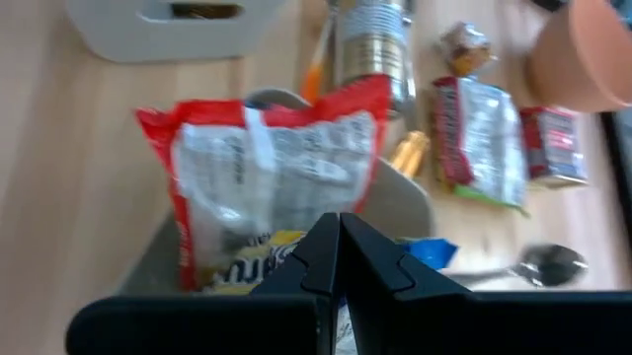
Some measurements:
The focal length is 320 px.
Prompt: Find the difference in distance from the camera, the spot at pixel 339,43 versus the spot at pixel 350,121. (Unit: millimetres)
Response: The spot at pixel 339,43 is 110mm farther back.

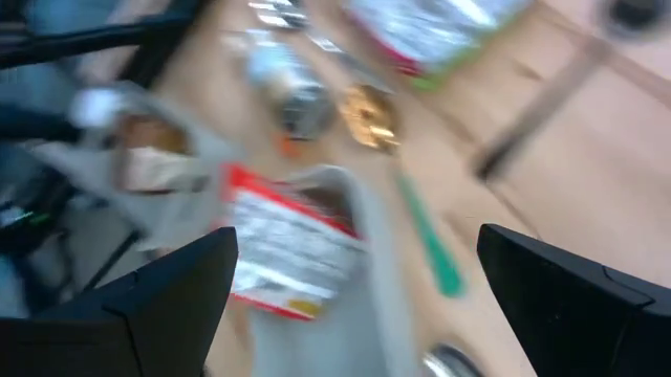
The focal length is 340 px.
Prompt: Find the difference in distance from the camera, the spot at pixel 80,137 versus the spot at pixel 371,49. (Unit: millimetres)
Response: The spot at pixel 80,137 is 150mm farther back.

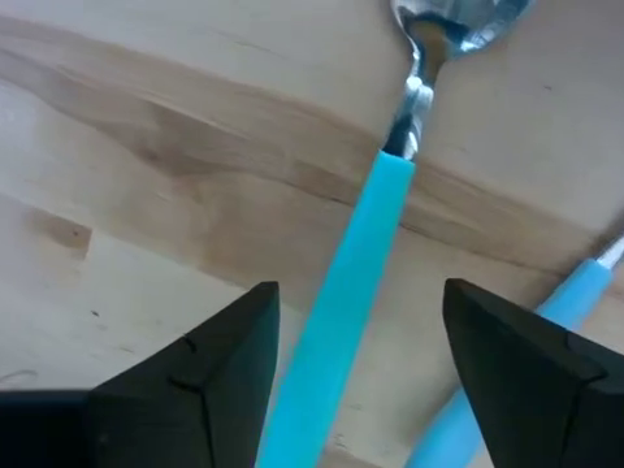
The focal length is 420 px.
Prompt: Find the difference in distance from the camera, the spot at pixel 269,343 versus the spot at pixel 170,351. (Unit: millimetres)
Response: The spot at pixel 269,343 is 23mm farther back.

